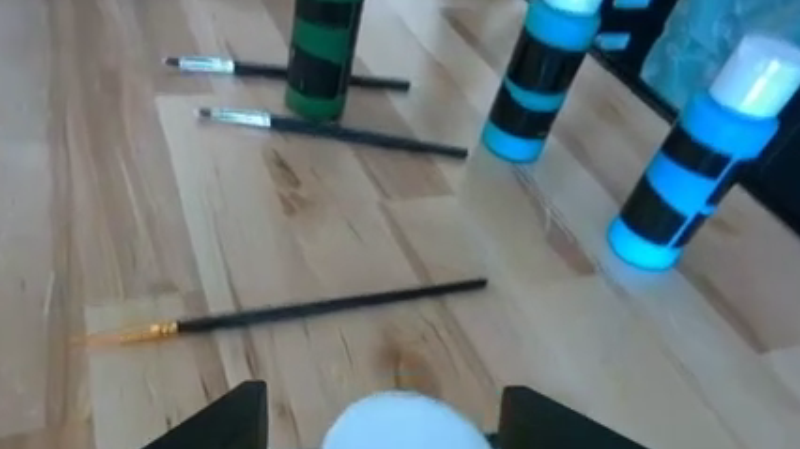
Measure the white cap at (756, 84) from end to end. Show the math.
Real size ≈ 2.9 cm
Edge pixels: (739, 111), (785, 42)
Apparent size = √((785 − 739)² + (111 − 42)²) = 83 px
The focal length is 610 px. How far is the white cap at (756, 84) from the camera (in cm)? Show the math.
Distance = focal length × real size / apparent size = 610 × 2.9 / 83 = 21.3 cm
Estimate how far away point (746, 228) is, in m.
0.32
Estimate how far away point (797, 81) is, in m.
0.22
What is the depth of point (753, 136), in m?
0.23
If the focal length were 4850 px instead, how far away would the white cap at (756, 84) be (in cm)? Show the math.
Distance = focal length × real size / apparent size = 4850 × 2.9 / 83 = 169.5 cm
